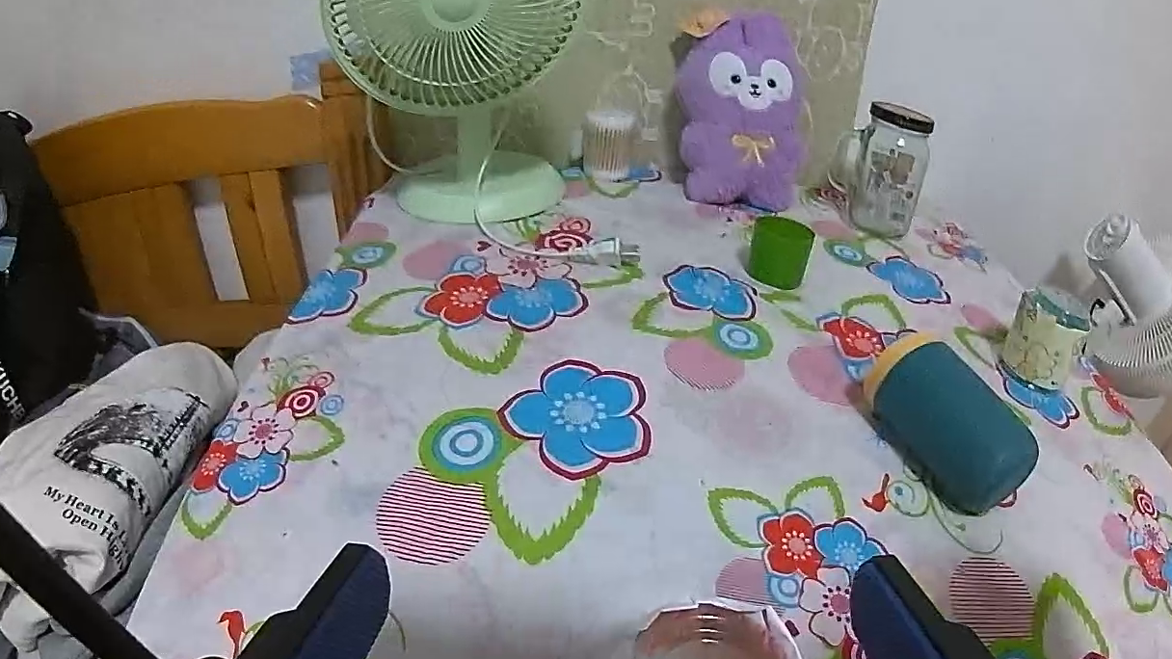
Measured in real life, the longer item of the purple plush at (741, 76) and the green cup at (779, 242) is the purple plush.
In camera directions, the green cup at (779, 242) must be moved to the purple plush at (741, 76) by 0 mm to the left, 206 mm up and 94 mm forward.
